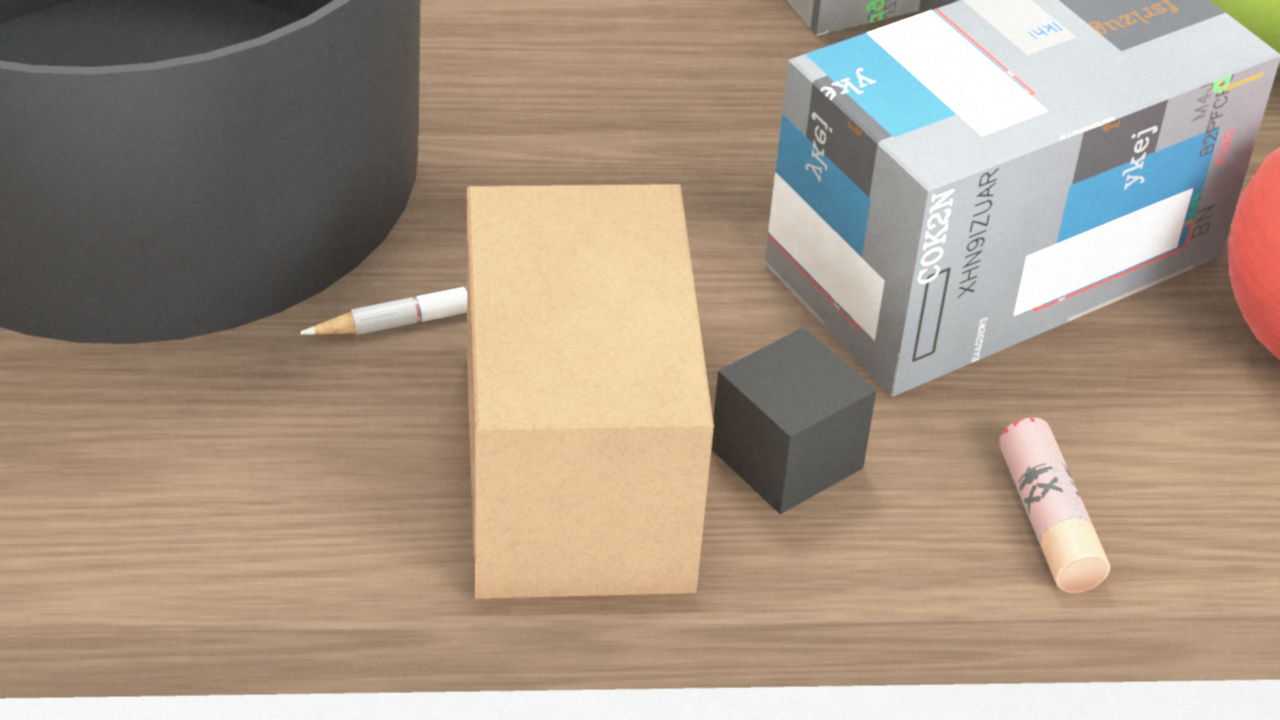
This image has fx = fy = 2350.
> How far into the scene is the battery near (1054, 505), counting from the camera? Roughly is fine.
61 centimetres
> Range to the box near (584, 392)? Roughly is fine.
56 centimetres
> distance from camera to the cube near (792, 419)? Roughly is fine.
60 centimetres
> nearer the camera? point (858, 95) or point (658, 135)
point (858, 95)
